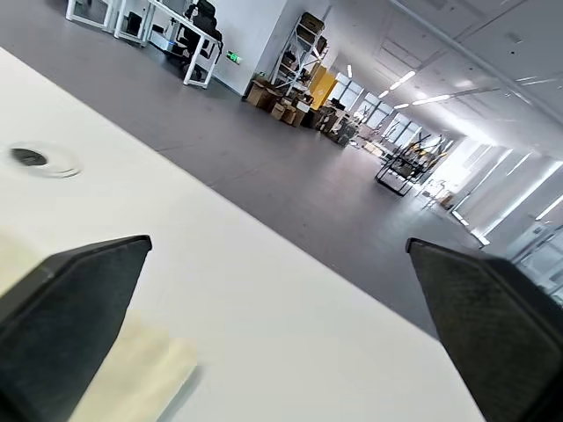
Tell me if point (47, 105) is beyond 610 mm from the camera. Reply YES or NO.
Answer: NO
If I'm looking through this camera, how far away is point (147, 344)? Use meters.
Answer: ~0.176 m
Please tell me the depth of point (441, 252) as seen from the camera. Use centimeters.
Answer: ~8.0 cm
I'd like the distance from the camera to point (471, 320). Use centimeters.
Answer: ~6.6 cm
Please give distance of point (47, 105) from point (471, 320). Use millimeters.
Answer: ~466 mm
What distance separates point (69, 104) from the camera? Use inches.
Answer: ~14.1 in
